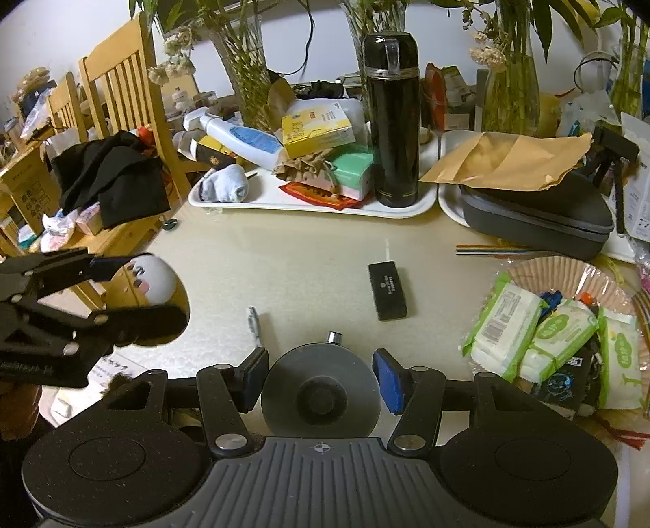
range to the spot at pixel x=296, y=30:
78.3 cm.
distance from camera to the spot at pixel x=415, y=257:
35.6 cm.
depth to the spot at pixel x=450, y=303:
30.8 cm.
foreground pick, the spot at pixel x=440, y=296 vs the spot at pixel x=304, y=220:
The spot at pixel x=440, y=296.
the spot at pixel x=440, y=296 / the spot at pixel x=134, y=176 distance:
72.3 cm.
